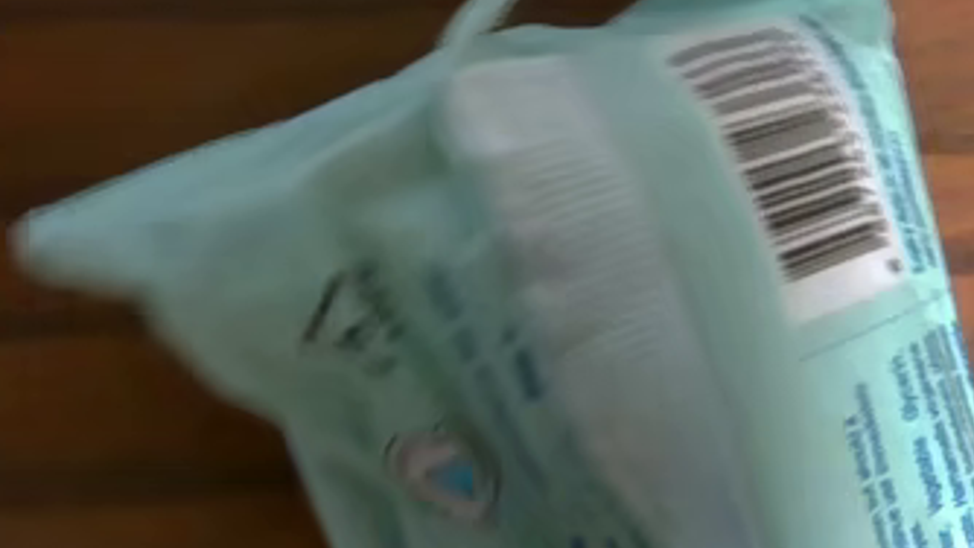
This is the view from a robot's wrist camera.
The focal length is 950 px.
<question>Were the wrist camera rolled upside down about its lens axis, would the barcode show up to the left or right of the green packet at pixel (555, 275)?
a) left b) right</question>
<answer>a)</answer>
<question>The barcode sits toward which compass direction, west or east, if this photo was taken with the camera level and looking north?
a) west b) east</question>
<answer>b)</answer>
<question>If you cropped rows off the top of the photo one at a time, which of the green packet at pixel (555, 275) or the barcode would disappear first?
a) the barcode b) the green packet</question>
<answer>a)</answer>
<question>With y measured downward from the top of the image, whose center has the lower y number, the barcode or the green packet at pixel (555, 275)?
a) the barcode b) the green packet</question>
<answer>a)</answer>
